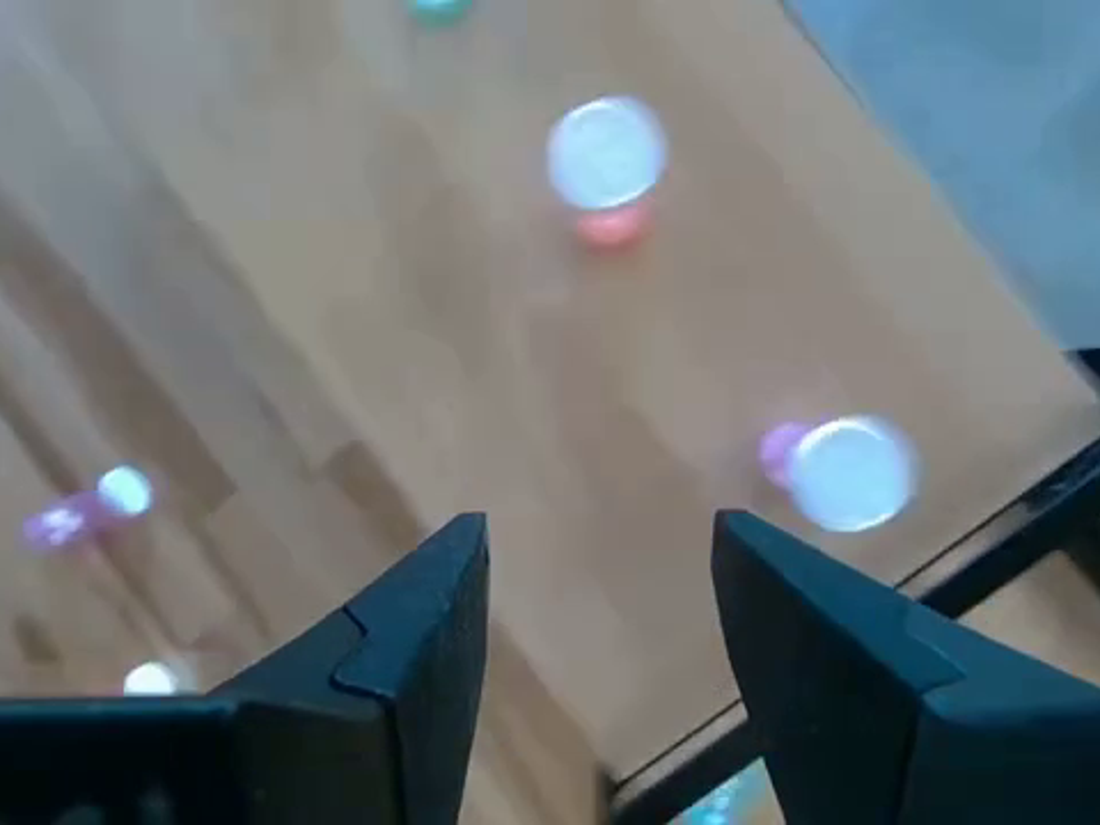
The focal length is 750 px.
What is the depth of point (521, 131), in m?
0.244
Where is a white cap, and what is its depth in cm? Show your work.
Location: (606, 145)
Endpoints: (548, 153), (665, 153)
Span in the image = 665 - 548 = 117 px
Actual span ≈ 2.8 cm
Distance = focal length × actual span / span in the image = 750 × 2.8 / 117 = 17.9 cm
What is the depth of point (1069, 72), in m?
1.142
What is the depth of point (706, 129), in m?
0.239
